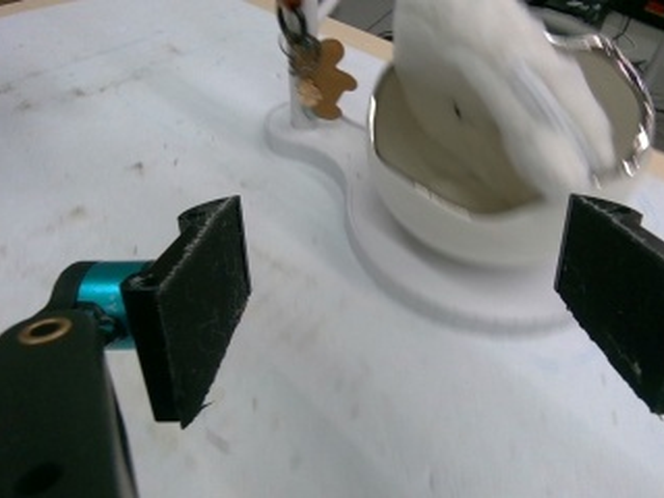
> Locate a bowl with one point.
x=484, y=200
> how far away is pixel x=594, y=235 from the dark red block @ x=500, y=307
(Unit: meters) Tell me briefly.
I can't see the dark red block here.
